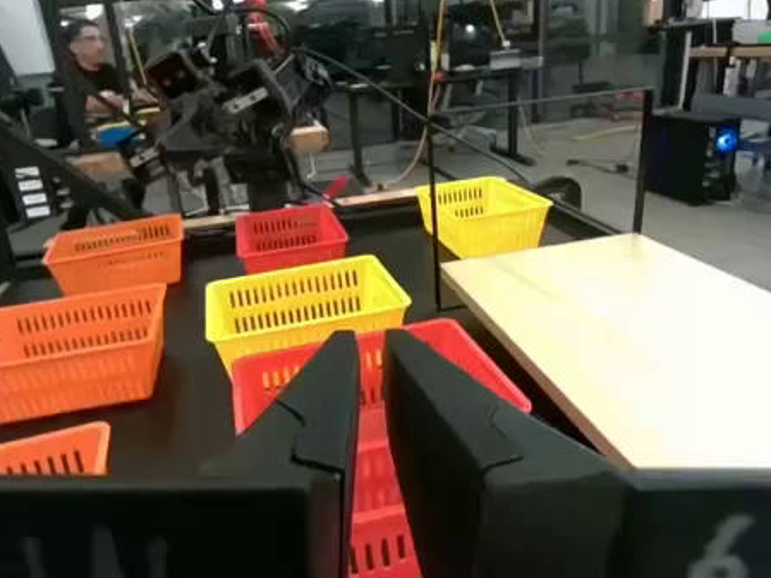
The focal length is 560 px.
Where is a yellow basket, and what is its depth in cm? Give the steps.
Pixel: (500, 220)
Edges: (440, 221), (546, 209)
Span in pixels = sqrt((546 - 440)**2 + (221 - 209)**2) = 107 px
Real span ~ 11.5 cm
Distance = focal length * real span / span in pixels = 560 * 11.5 / 107 = 60.2 cm
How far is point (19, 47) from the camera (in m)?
3.11
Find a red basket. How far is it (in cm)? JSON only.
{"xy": [383, 549], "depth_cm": 23.5}
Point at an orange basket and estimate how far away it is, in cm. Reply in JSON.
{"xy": [62, 337], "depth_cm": 49.6}
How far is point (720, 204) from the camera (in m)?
3.04
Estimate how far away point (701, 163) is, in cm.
306.1
